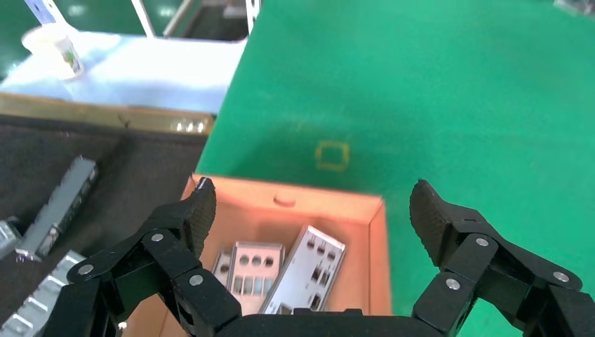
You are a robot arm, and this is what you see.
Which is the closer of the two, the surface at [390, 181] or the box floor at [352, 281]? The box floor at [352, 281].
